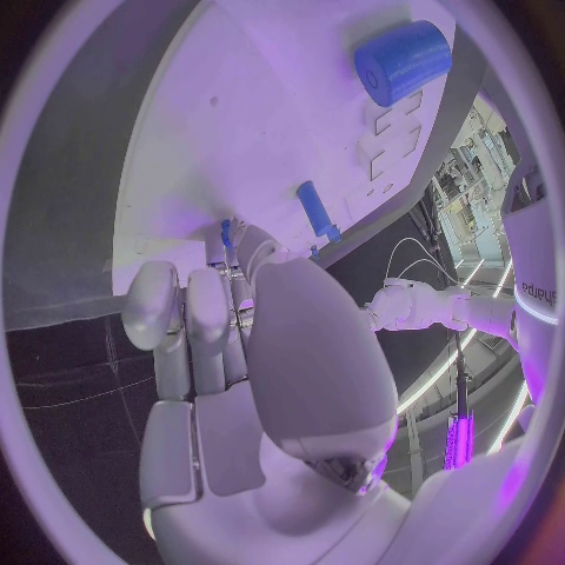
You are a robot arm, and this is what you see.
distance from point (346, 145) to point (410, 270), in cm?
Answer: around 73.2 cm
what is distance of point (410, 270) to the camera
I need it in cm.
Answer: around 58.7 cm
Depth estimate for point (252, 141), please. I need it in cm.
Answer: around 8.6 cm
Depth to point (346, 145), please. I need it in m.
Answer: around 0.116 m
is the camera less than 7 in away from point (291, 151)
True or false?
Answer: true
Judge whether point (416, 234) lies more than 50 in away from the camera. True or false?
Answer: false
